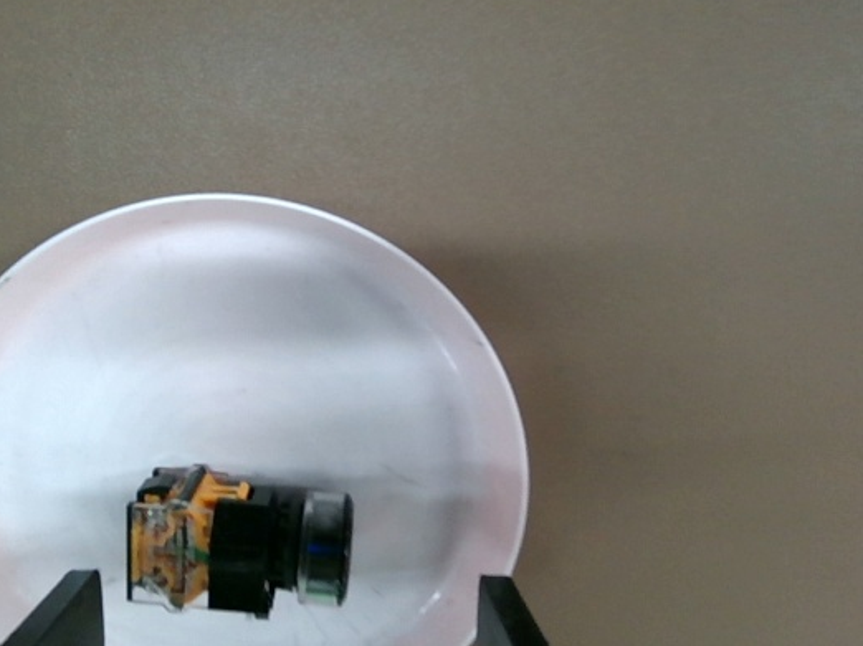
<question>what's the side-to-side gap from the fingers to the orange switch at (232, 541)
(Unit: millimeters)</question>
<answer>20 millimeters left.</answer>
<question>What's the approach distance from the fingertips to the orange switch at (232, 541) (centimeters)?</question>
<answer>2.3 centimeters.</answer>
